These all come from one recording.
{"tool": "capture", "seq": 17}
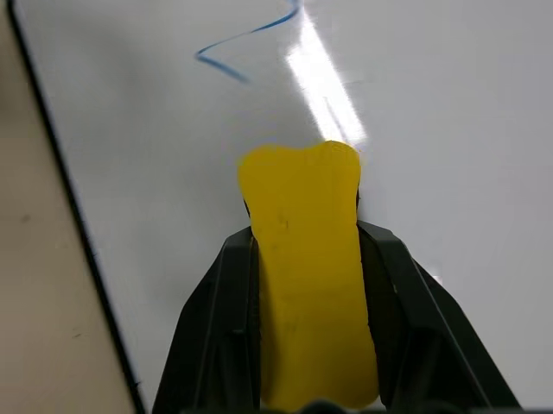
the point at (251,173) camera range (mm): 92
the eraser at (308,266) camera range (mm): 81
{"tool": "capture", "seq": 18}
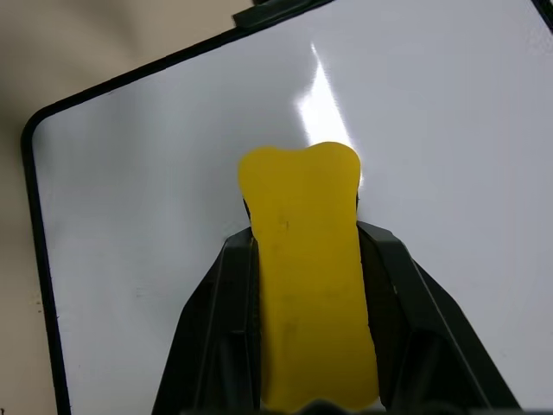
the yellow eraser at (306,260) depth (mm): 82
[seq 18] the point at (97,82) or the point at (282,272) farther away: point at (97,82)
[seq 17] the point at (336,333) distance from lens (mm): 75
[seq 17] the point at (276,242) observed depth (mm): 84
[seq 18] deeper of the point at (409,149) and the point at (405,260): point at (409,149)
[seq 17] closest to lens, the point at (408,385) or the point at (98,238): point at (408,385)
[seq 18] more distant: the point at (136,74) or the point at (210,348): point at (136,74)
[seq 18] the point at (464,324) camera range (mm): 64
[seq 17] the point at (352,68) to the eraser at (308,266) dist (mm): 85
